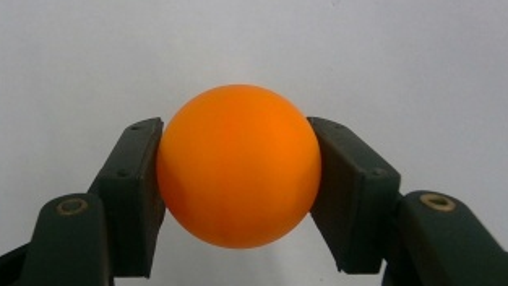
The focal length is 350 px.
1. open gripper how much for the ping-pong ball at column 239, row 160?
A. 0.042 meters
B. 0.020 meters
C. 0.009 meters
A
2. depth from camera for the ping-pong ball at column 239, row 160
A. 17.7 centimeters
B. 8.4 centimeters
B
